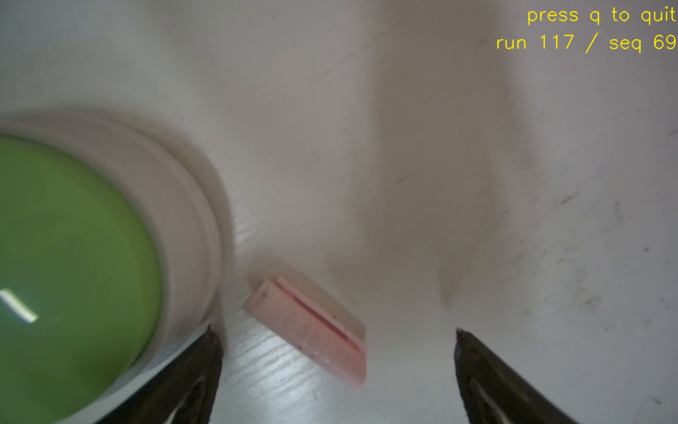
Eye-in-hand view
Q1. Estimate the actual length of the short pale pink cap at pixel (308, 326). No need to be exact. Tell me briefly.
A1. Lengthwise, the short pale pink cap at pixel (308, 326) comes in at around 6 centimeters.

